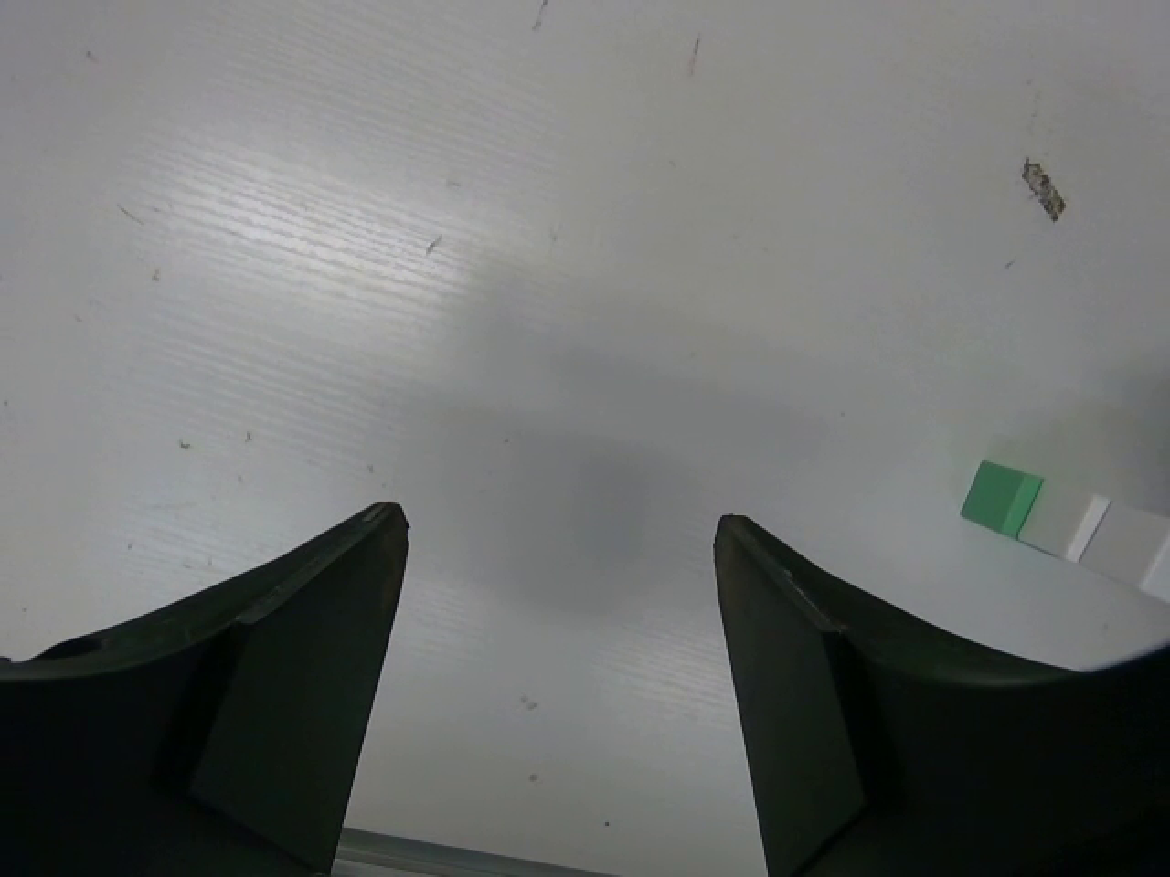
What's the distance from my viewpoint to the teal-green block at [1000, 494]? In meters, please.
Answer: 0.332 meters
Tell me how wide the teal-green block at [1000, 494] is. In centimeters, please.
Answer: 2.9 centimeters
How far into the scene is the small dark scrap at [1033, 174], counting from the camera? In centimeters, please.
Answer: 32.4 centimeters
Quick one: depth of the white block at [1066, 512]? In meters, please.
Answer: 0.304 meters
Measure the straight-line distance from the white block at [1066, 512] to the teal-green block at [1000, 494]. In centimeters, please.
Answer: 3.2 centimeters
